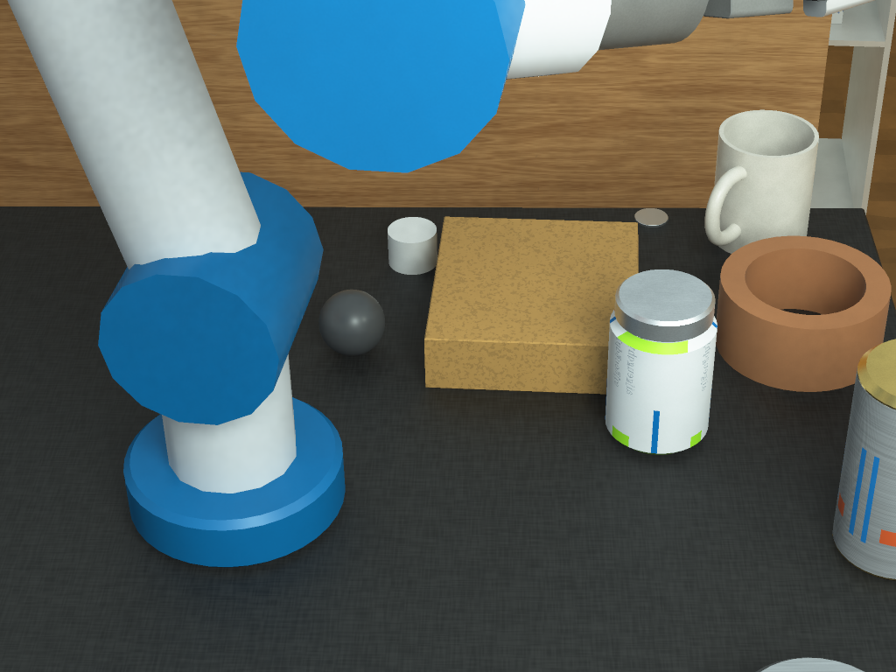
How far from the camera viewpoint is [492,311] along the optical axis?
3.554ft

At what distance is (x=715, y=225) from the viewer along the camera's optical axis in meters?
1.155

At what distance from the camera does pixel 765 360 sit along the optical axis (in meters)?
1.071

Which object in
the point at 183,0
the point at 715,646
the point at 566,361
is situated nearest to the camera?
the point at 715,646

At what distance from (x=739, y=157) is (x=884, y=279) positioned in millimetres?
136

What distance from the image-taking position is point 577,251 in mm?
1138

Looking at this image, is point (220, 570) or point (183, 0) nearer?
point (220, 570)

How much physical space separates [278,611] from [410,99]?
408 millimetres

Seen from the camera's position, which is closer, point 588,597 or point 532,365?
point 588,597

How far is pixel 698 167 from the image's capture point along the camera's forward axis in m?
1.524

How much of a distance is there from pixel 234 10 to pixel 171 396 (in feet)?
2.082

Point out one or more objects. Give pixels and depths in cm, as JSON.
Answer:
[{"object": "coin", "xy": [651, 218], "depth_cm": 124.0}]

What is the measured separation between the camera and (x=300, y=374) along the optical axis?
3.599 feet

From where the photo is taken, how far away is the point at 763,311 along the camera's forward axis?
106.2 centimetres

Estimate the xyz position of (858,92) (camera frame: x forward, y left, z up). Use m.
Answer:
(2.262, -0.542, 0.321)

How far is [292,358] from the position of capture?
3.647ft

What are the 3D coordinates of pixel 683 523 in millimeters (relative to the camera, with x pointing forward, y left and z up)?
(976, -134, -107)

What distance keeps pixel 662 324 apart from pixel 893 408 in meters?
0.150
